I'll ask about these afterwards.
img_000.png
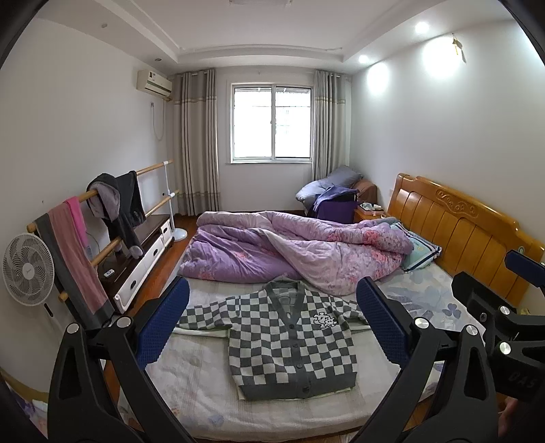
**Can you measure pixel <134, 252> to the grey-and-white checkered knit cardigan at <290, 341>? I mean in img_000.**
About 5.1 feet.

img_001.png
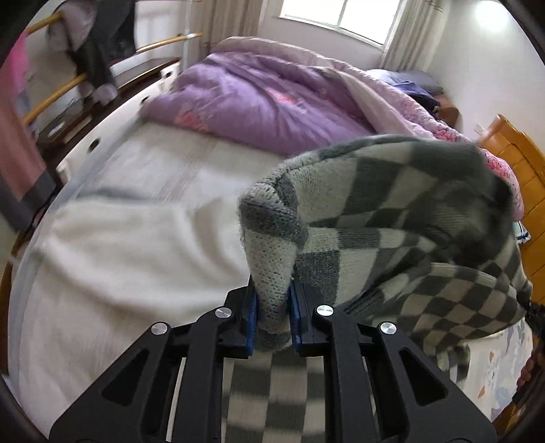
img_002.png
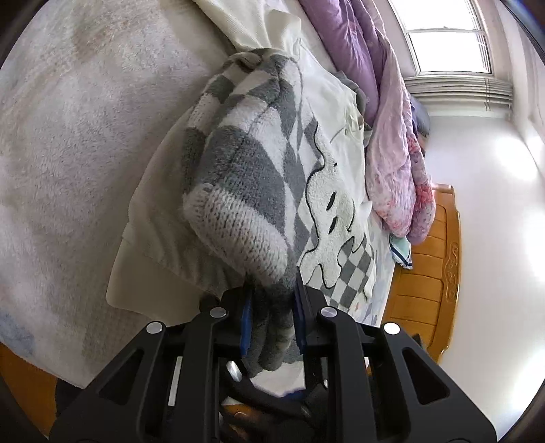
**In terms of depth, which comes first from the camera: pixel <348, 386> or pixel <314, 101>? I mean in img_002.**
It looks like pixel <348, 386> is nearer.

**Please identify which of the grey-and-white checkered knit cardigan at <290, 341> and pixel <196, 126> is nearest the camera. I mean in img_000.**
The closer one is the grey-and-white checkered knit cardigan at <290, 341>.

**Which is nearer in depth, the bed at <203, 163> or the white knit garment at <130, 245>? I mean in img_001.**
The white knit garment is nearer the lens.

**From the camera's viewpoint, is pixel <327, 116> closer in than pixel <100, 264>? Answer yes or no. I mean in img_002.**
No.

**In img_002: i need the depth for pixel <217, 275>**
0.7 feet.

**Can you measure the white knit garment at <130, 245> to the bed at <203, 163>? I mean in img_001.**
Approximately 0.8 feet.

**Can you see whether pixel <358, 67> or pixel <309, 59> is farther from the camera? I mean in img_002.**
Pixel <358, 67> lies farther out.

